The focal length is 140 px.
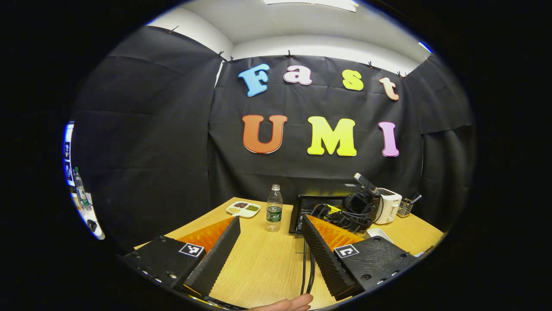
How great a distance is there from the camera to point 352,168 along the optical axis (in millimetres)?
779

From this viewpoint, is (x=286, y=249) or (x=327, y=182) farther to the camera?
(x=327, y=182)

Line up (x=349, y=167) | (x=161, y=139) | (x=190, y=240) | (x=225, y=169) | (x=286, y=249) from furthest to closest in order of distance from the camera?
1. (x=225, y=169)
2. (x=349, y=167)
3. (x=161, y=139)
4. (x=286, y=249)
5. (x=190, y=240)

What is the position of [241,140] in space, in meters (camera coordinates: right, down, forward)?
(-0.221, -0.138, 0.902)

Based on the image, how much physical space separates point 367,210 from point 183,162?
94.7 centimetres

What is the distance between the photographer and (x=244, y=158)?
898mm

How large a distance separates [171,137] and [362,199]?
965 millimetres

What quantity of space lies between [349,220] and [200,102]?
107.4 centimetres

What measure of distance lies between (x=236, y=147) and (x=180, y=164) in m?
0.399

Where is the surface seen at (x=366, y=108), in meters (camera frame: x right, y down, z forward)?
(0.673, -0.413, 0.777)

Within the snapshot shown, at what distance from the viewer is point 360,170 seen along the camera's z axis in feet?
2.501

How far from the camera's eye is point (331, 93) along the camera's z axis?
83.1 cm

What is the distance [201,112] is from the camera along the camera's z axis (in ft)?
2.620

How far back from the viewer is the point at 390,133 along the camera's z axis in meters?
0.699

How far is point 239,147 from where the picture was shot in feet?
2.960

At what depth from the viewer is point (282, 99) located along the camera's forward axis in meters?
0.886

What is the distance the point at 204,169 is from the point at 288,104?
772 millimetres

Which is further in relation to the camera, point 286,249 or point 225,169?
point 225,169

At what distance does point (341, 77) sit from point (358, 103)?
28.1 cm

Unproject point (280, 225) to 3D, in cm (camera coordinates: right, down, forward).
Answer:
(2.7, 31.2, 51.1)

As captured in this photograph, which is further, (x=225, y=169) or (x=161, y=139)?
(x=225, y=169)

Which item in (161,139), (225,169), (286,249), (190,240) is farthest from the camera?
(225,169)

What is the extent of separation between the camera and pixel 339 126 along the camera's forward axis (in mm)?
808
